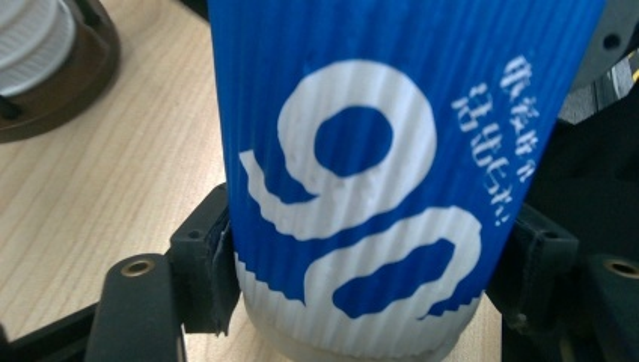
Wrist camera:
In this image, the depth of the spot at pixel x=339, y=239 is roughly 5.5 cm.
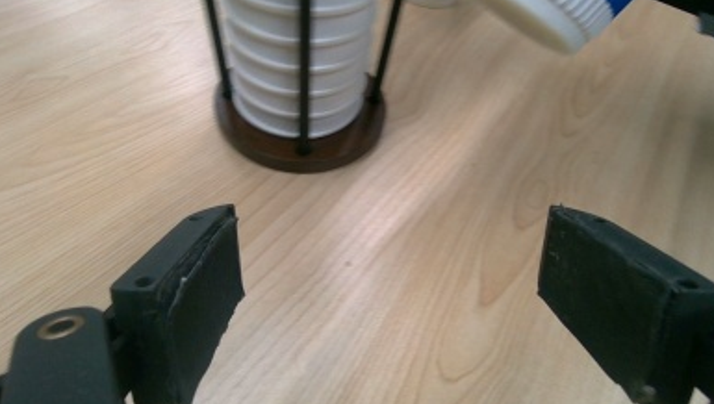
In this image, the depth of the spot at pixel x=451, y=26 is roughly 35.2 cm.
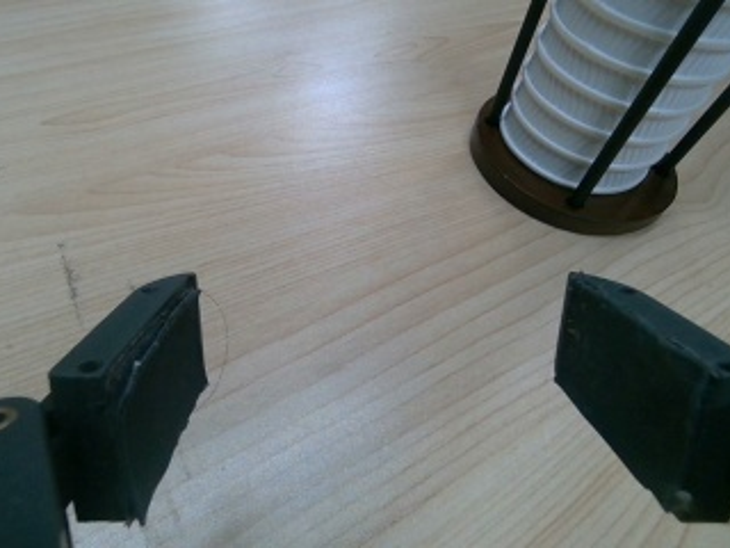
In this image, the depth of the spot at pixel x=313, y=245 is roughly 21.4 cm.
